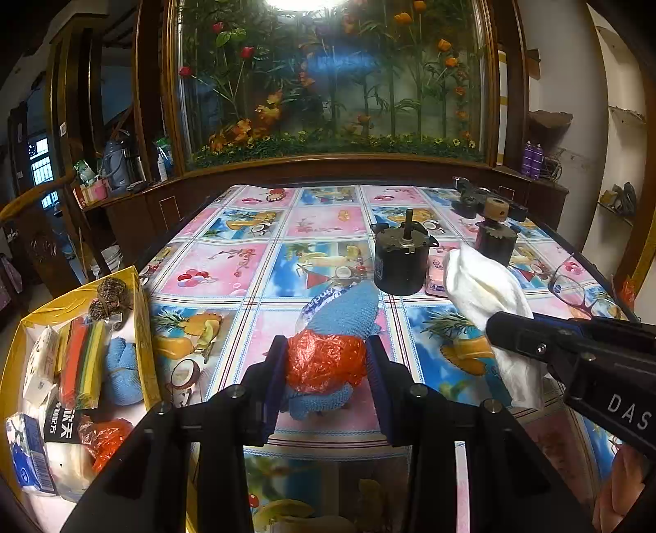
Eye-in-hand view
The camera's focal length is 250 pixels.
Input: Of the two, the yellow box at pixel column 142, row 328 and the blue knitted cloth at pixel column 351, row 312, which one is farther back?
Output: The yellow box.
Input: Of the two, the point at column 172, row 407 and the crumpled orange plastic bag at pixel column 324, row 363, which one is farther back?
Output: The crumpled orange plastic bag at pixel column 324, row 363.
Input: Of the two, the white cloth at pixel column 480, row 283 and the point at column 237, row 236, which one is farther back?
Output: The point at column 237, row 236.
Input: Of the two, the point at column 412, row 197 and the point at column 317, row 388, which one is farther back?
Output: The point at column 412, row 197.
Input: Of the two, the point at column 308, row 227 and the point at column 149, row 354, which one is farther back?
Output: The point at column 308, row 227.
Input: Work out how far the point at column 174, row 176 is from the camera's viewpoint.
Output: 48.5in.
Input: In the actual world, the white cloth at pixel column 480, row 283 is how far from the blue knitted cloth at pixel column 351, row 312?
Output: 2.9in.
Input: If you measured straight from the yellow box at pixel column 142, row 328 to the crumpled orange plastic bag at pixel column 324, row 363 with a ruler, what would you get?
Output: 7.5in.
